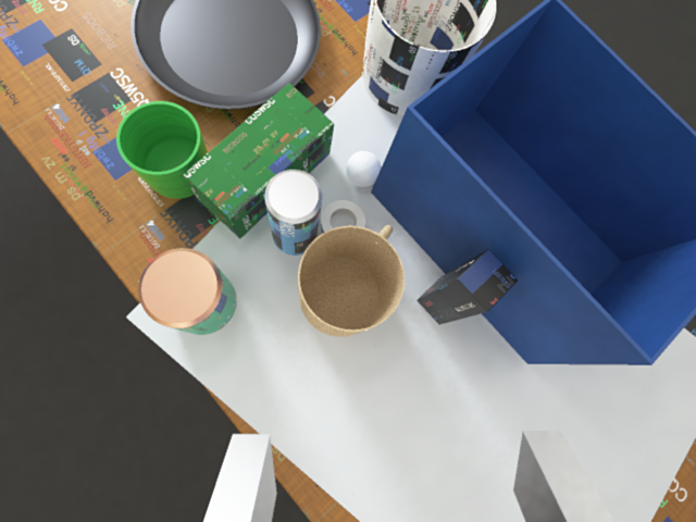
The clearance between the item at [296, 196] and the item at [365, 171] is 3 inches.
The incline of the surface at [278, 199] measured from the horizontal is 0 deg.
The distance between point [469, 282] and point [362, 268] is 6 inches.
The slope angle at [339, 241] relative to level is 89 deg.
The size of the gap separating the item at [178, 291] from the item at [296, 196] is 3 inches.
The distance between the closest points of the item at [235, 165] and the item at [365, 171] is 1 inch.
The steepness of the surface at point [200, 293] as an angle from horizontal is 0 deg.
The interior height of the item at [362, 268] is 5 inches.
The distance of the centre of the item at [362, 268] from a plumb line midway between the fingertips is 4 inches.
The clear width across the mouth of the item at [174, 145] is 3 inches.
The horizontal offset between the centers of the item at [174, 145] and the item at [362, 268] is 10 inches.
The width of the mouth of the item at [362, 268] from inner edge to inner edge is 4 inches.
